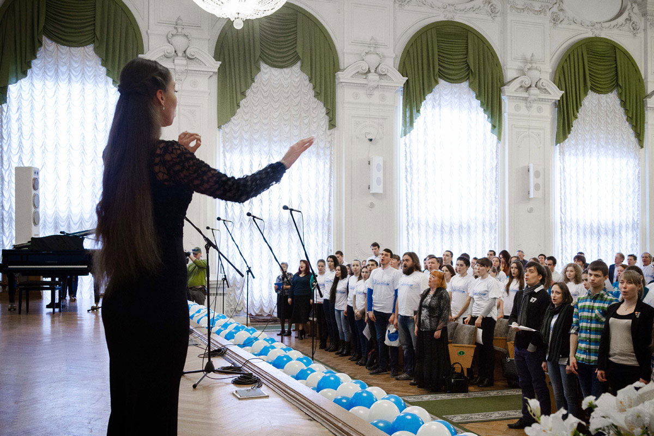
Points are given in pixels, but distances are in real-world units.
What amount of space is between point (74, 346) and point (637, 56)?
1472 centimetres

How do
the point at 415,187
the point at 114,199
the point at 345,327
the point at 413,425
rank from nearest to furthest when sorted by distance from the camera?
the point at 114,199, the point at 413,425, the point at 345,327, the point at 415,187

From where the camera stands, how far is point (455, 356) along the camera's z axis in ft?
22.9

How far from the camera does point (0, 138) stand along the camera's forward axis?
1044 centimetres

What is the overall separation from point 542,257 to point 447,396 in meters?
5.86

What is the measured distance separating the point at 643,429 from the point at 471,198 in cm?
1261

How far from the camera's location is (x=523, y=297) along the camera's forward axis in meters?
5.34

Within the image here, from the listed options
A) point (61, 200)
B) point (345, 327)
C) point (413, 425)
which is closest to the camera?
point (413, 425)

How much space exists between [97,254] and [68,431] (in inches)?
65.9

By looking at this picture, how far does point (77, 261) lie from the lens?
7.79 metres

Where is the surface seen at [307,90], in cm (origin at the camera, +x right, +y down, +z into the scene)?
(-44, -282, 1240)

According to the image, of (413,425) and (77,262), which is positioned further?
(77,262)

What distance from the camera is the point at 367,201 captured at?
1247 centimetres

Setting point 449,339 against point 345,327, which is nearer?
point 449,339

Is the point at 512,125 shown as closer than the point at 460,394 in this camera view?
No

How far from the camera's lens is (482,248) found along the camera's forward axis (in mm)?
13391

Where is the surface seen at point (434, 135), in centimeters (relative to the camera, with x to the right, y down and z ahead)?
(251, -193, 1312)

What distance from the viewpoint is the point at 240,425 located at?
282 centimetres

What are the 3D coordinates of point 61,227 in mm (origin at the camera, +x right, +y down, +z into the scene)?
(-5136, 185, 10891)

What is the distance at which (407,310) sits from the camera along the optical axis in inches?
289

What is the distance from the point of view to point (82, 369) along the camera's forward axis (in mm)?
4102

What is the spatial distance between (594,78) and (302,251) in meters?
8.48

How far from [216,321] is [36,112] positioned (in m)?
6.58
